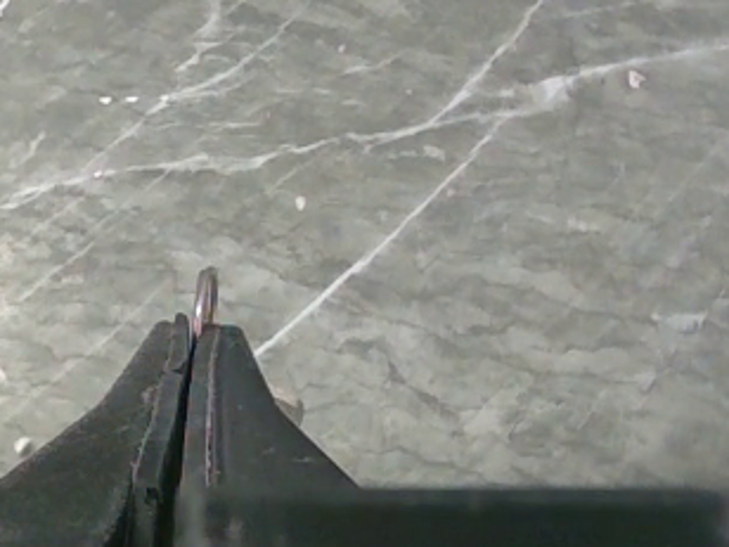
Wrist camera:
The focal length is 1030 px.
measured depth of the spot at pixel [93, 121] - 39.8 centimeters.
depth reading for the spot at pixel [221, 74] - 41.1 centimeters.
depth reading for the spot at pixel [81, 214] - 37.8 centimeters.
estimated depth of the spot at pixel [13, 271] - 36.6 centimeters.
